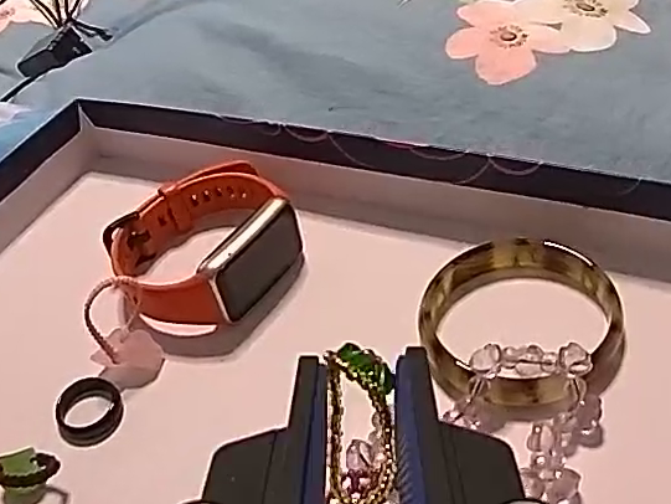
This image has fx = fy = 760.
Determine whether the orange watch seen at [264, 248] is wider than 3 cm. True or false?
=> True
